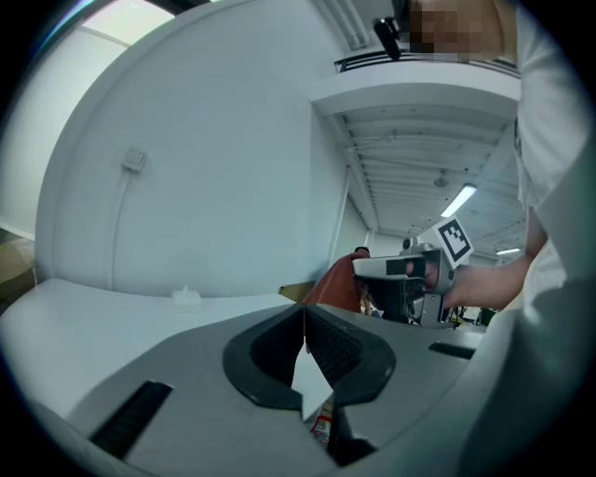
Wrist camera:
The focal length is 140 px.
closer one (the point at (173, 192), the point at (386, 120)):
point at (173, 192)
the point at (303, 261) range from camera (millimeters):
1313
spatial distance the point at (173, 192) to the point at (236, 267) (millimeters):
498
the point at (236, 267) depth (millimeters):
753
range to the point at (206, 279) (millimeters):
617
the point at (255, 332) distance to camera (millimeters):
64
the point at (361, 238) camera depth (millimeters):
4035
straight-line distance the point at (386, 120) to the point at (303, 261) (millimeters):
1769
